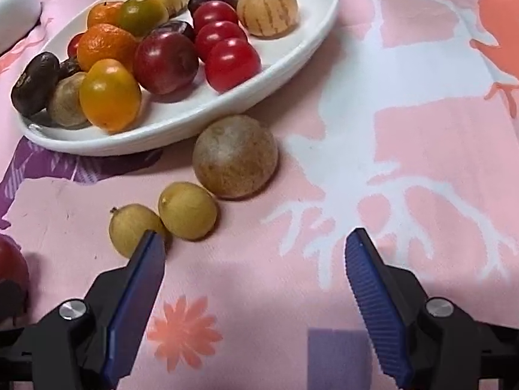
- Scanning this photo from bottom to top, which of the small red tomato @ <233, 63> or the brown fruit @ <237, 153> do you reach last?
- The small red tomato.
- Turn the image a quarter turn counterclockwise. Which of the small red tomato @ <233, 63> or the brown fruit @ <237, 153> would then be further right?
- The brown fruit.
